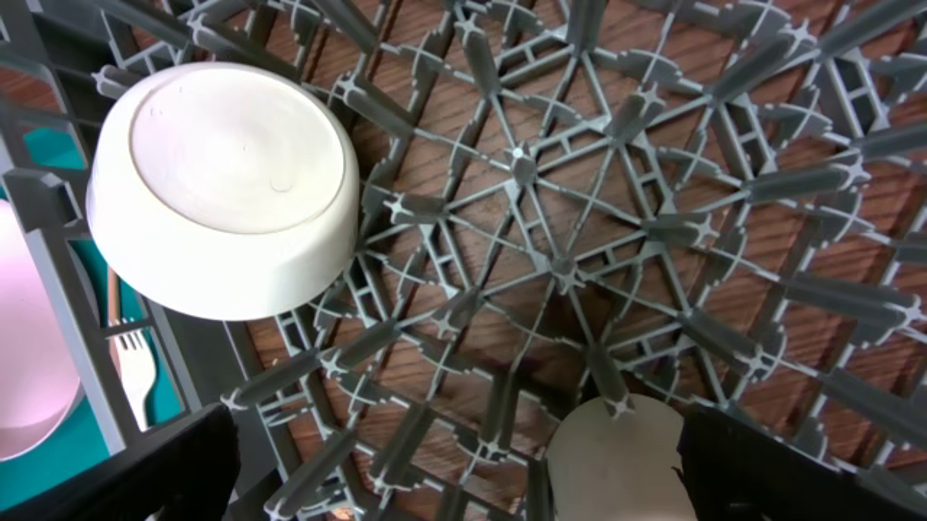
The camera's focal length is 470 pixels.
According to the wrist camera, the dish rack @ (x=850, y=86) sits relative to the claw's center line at 2 inches up.
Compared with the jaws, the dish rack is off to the right.
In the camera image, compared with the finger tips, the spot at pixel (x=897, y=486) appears lower.
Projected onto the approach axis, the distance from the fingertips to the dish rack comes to 7 inches.
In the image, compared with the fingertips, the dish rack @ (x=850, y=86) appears higher.
